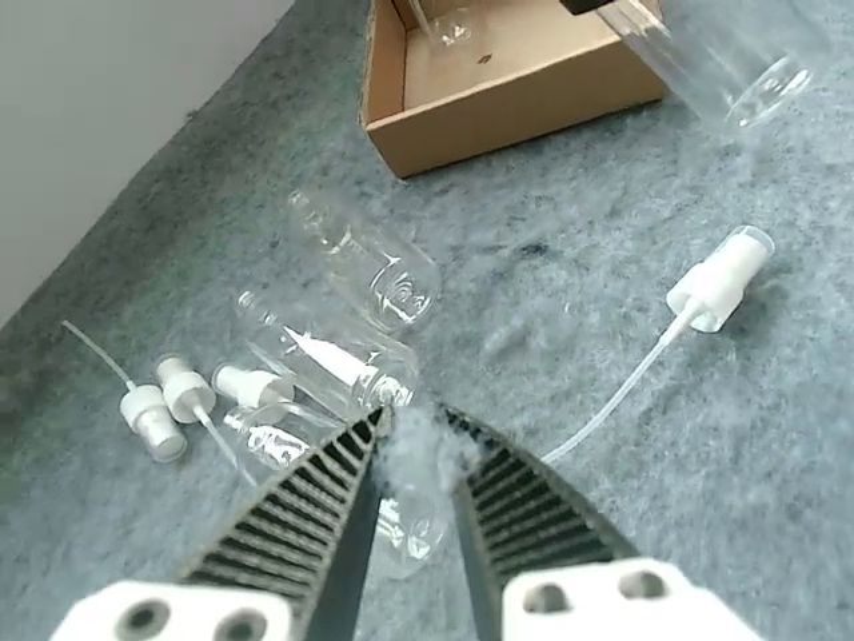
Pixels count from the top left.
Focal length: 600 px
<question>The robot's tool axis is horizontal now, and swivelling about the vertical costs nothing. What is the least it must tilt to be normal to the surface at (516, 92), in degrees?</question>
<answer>Around 1 degree</answer>
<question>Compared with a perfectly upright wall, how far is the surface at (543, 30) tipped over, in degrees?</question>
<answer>Around 90 degrees</answer>
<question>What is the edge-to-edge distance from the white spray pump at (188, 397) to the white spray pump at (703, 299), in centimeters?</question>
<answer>Around 15 centimeters</answer>
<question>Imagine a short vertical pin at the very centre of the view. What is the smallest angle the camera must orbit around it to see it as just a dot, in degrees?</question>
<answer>Around 38 degrees</answer>
